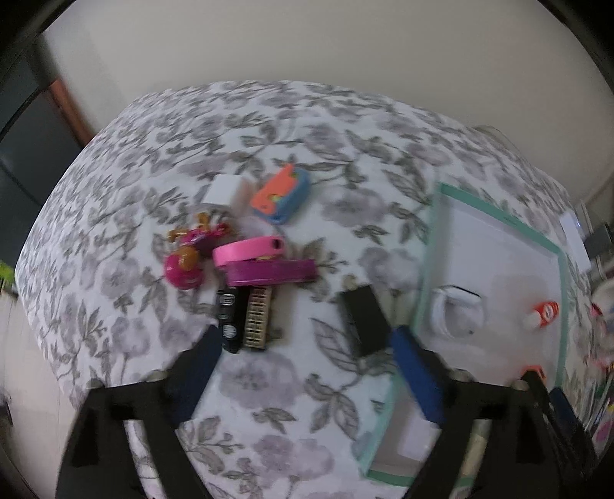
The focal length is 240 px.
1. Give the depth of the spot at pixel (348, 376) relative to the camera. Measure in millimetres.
182mm
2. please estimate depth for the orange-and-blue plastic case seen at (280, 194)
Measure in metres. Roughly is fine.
0.24m
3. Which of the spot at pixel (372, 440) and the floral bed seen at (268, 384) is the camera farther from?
The floral bed seen at (268, 384)
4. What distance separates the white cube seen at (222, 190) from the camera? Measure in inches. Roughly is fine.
9in
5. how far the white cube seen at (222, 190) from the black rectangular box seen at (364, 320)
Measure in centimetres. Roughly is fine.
19cm
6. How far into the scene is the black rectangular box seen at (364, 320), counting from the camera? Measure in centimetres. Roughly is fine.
16cm
